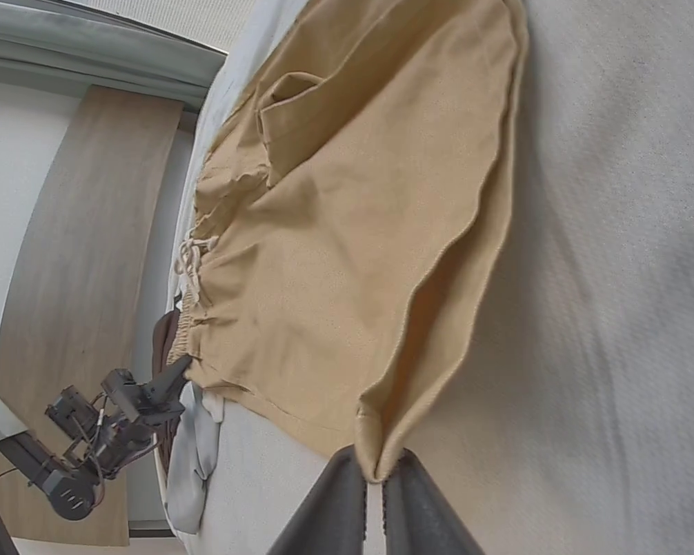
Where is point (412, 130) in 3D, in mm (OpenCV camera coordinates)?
(32, -73, 168)

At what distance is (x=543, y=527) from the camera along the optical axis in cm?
9.4

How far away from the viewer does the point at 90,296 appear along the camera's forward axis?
91.8cm

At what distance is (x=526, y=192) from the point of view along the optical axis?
0.118 meters

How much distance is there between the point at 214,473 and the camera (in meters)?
0.428

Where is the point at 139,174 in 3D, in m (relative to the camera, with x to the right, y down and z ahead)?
(-0.721, -0.347, 1.111)

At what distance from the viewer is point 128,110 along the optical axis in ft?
3.814

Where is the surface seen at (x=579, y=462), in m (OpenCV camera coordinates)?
(0.071, 0.058, 0.090)

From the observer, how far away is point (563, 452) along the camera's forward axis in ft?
0.312

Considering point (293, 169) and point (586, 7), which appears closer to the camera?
point (586, 7)

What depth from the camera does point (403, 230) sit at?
0.169 meters

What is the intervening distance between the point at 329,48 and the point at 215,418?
0.427 m

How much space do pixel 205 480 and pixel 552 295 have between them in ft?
1.706

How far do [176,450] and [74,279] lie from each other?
731 millimetres

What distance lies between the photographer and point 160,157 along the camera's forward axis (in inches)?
46.07

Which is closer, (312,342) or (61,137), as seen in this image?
(312,342)

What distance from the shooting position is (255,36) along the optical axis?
72.4 cm

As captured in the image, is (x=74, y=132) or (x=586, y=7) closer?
(x=586, y=7)

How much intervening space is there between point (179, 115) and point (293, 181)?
1.335 m

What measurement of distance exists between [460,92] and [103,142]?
4.479ft

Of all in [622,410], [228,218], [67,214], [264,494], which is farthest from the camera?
[67,214]

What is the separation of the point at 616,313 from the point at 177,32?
1.546 m

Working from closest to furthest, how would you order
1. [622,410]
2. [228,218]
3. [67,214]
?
[622,410]
[228,218]
[67,214]
